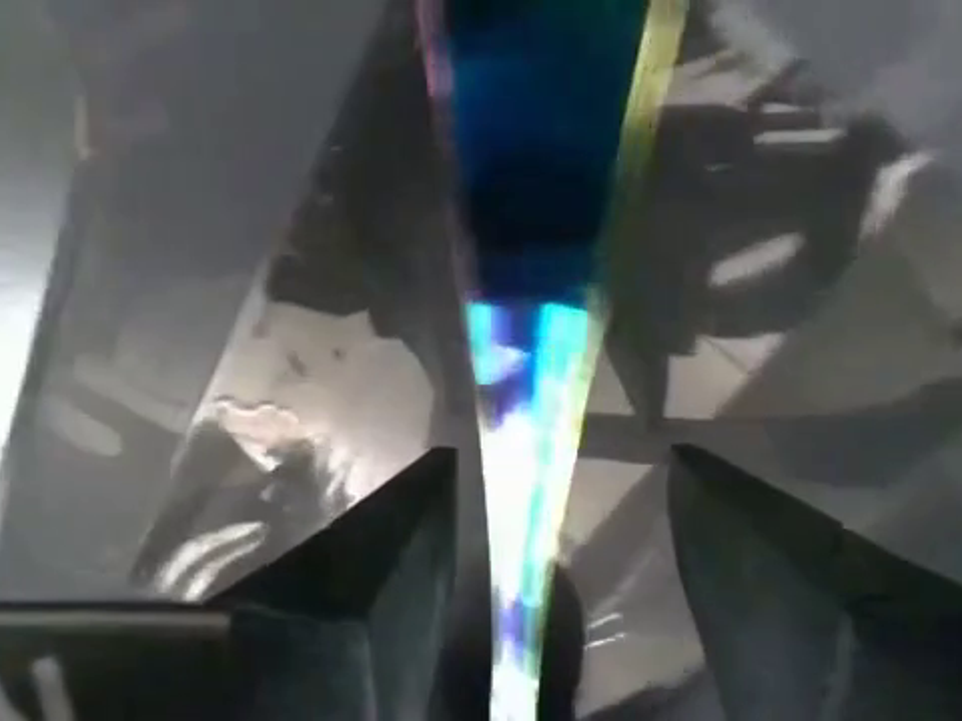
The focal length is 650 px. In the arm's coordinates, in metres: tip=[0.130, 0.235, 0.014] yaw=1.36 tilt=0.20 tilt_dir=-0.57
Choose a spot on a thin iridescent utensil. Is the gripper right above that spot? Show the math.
Thin iridescent utensil: at (532, 301)
Going straight down, the gripper lands at: (562, 421)
Error right in the image ~ -0.006 m
Error up in the image ~ 0.028 m
Image right, in the arm's axes = (cos(yaw), sin(yaw)) = (cos(1.36), sin(1.36)) = (0.209, 0.978)
Image up, in the arm's axes = (-sin(yaw), cos(yaw)) = (-0.978, 0.209)
Move = error right * image right + error up * image up = -0.006 * (0.209, 0.978) + 0.028 * (-0.978, 0.209) = (-0.029, 0.000) m
Goal = tip + move = (0.130, 0.235) + (-0.029, 0.000) = (0.101, 0.235) m
Distance to move = sqrt((-0.029)**2 + 0.000**2) = 0.029 m
Lined up (within 0.02 m)? 0.029 >= 0.02, so no
